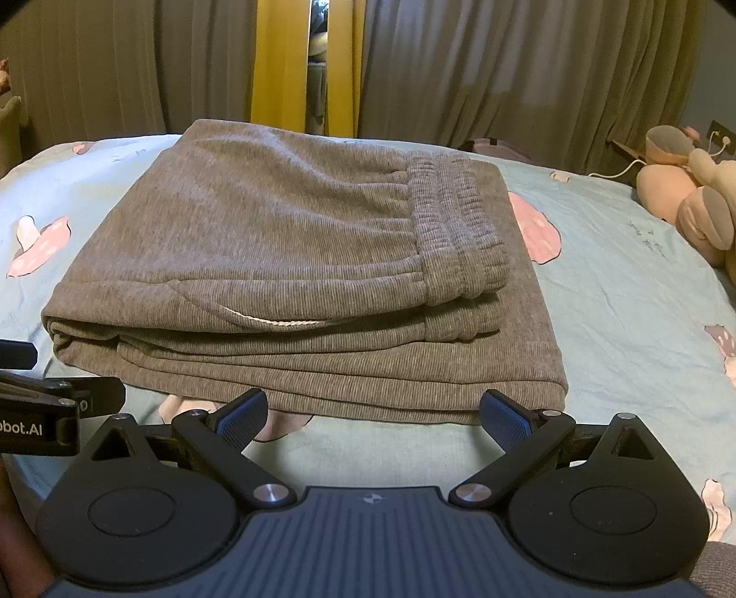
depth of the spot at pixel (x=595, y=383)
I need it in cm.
21.0
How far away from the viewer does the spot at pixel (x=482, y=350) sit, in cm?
18.6
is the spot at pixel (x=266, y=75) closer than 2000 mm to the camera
Yes
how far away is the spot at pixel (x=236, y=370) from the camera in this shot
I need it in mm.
171
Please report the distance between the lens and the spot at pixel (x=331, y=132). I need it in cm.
96.9
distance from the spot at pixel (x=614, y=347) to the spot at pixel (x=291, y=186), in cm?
28.1
